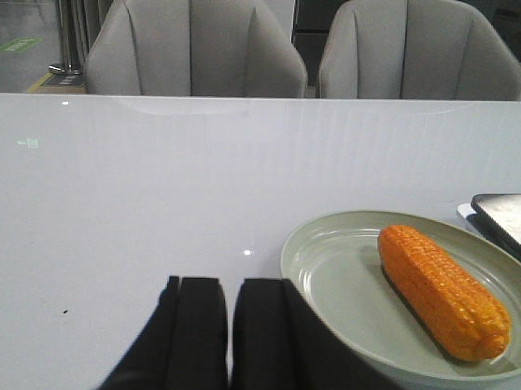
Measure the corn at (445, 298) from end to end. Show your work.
Physical size ≈ 12.3 cm
Endpoints: (380, 234), (500, 353)
Size in pixels = √((500 - 380)² + (353 - 234)²) = 169 px
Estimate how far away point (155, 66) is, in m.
1.059
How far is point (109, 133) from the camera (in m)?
0.663
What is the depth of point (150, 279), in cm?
38.1
